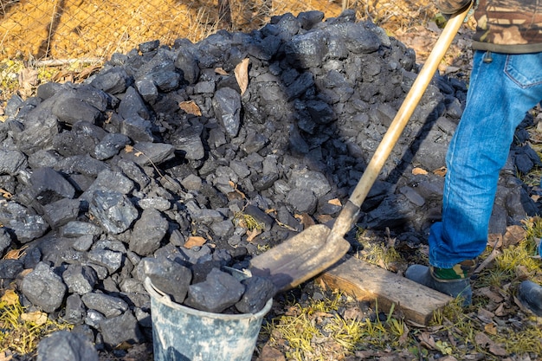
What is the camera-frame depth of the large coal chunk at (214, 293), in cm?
264.3
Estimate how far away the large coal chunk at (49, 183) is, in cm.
387.9
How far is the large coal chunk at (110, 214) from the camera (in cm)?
368.0
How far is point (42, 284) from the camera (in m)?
3.242
